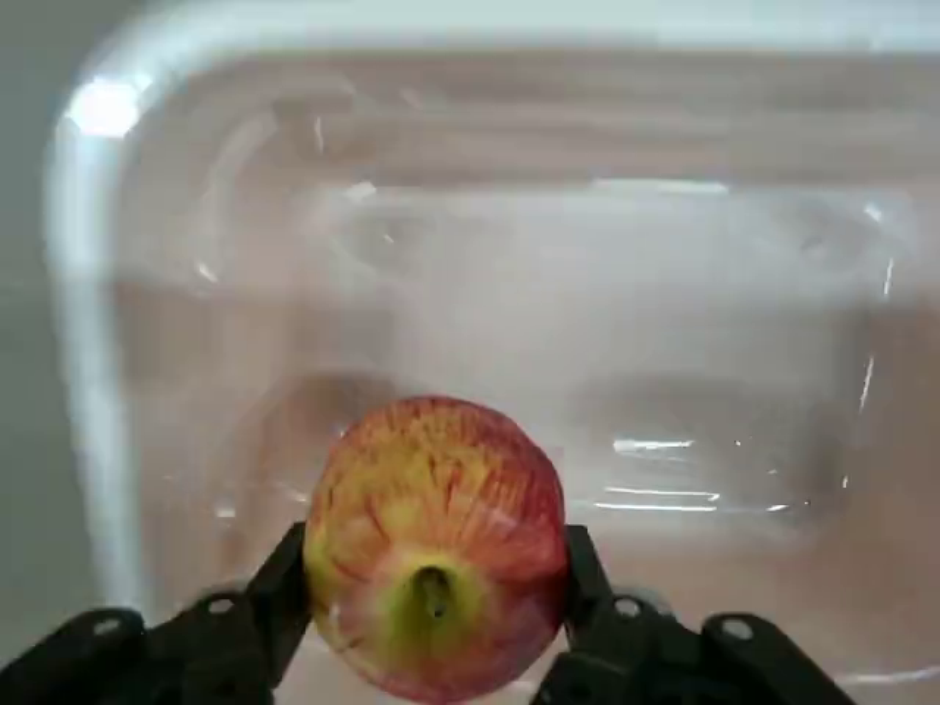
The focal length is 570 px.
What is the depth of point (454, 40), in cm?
12.8
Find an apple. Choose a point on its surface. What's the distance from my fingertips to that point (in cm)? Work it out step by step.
Where the fingertips would meet: at (442, 545), depth ≈ 15.6 cm
Apple: at (435, 554), depth ≈ 11.8 cm
Ahead = object depth − fingertip depth = 11.8 − 15.6 = -3.8 cm
Right of the fingertips ≈ 0.1 cm
Down from the fingertips ≈ -1.0 cm
Distance = √(ahead² + right² + down²) = √((-3.8)² + 0.1² + (-1.0)²) = 3.9 cm
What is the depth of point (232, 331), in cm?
26.4
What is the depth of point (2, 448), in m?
0.322
